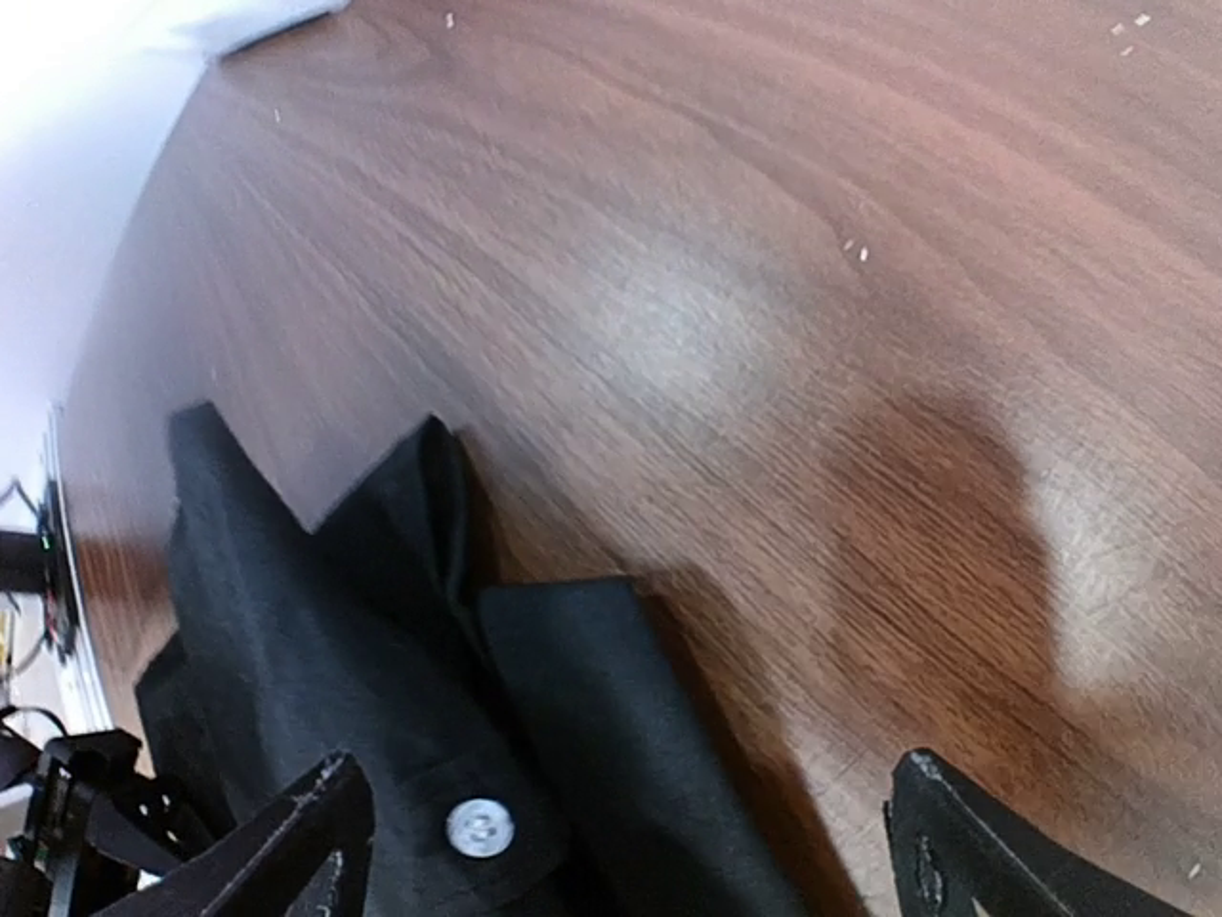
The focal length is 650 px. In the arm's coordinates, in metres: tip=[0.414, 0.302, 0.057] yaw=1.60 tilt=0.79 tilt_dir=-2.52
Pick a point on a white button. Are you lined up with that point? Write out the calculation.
White button: pixel (478, 826)
Going straight down, the gripper lands at: (708, 758)
Gap right in the picture ≈ -0.034 m
Gap up in the picture ≈ -0.012 m
Picture right, in the arm's axes = (cos(yaw), sin(yaw)) = (cos(1.60), sin(1.60)) = (-0.029, 1.000)
Picture up, in the arm's axes = (-sin(yaw), cos(yaw)) = (-1.000, -0.029)
Move = gap right * picture right + gap up * picture up = -0.034 * (-0.029, 1.000) + (-0.012) * (-1.000, -0.029) = (0.013, -0.034) m
New position = tip + move = (0.414, 0.302) + (0.013, -0.034) = (0.427, 0.268) m
Length of the move = sqrt(0.013^2 + (-0.034)^2) = 0.036 m
Lined up (within 0.02 m)? 0.036 >= 0.02, so no
